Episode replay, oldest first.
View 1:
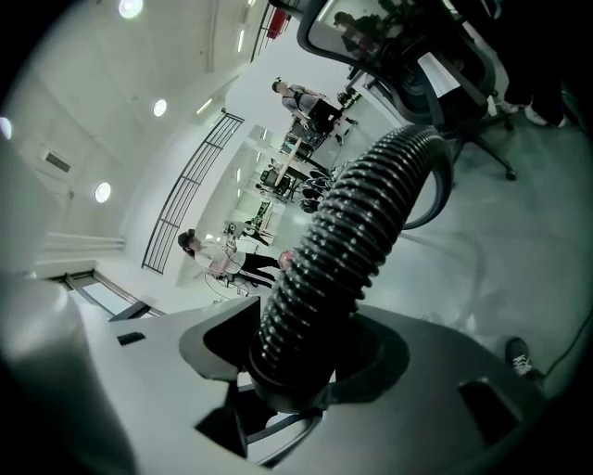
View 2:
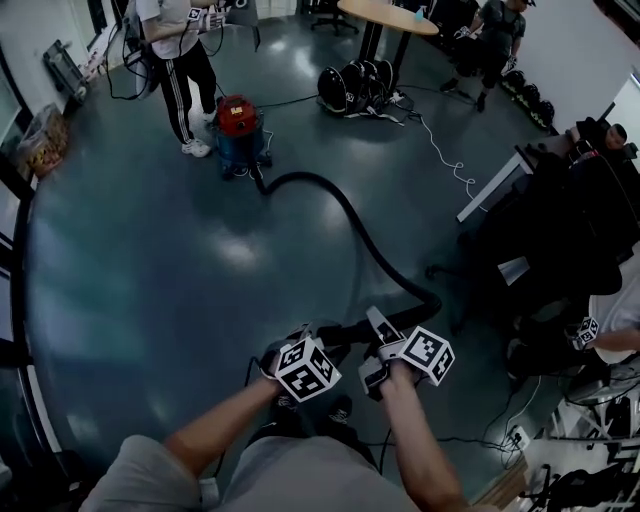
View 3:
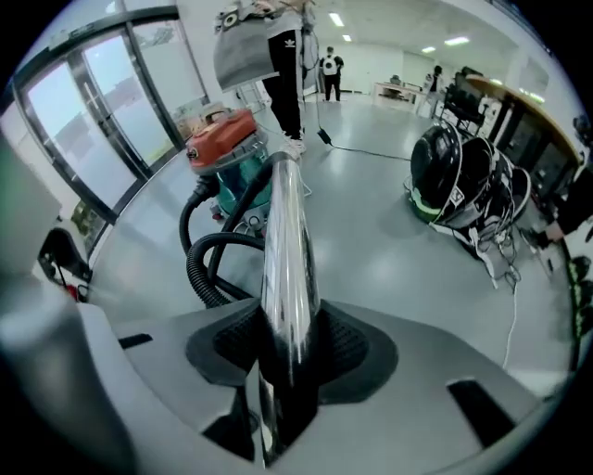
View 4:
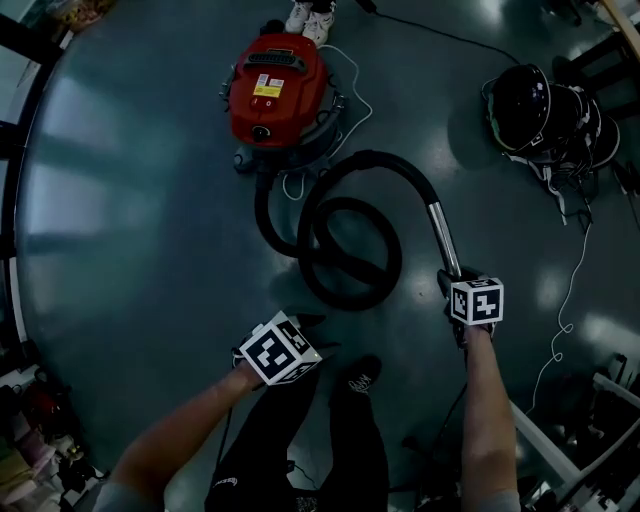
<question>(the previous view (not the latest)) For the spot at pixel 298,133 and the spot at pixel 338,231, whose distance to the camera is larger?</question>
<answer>The spot at pixel 298,133</answer>
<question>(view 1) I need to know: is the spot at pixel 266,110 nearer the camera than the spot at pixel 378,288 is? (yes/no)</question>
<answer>No</answer>
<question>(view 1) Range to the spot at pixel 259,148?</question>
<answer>About 479 cm</answer>
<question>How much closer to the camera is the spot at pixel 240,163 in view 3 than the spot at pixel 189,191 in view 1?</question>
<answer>359 cm</answer>
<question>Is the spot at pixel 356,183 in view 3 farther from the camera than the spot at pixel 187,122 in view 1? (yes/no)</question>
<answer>No</answer>
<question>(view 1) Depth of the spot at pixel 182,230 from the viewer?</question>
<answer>About 380 cm</answer>
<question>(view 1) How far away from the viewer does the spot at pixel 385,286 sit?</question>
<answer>About 81 cm</answer>
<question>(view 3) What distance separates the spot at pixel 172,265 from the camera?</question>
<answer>About 64 cm</answer>
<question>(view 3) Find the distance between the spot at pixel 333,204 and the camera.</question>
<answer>About 68 cm</answer>
